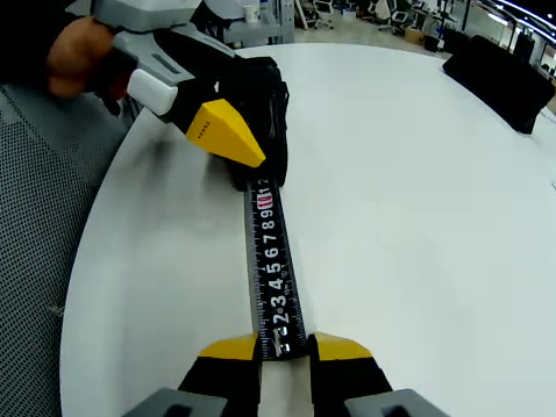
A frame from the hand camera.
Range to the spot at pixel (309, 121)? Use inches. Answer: I'd estimate 9.5in.
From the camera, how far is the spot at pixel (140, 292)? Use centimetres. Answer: I'd say 13.9cm.
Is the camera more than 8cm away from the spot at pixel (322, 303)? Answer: yes
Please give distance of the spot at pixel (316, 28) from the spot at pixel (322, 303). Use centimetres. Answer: I'd say 448.3cm.
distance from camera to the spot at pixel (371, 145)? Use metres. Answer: The depth is 0.214m.
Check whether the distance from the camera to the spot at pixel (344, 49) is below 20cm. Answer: no
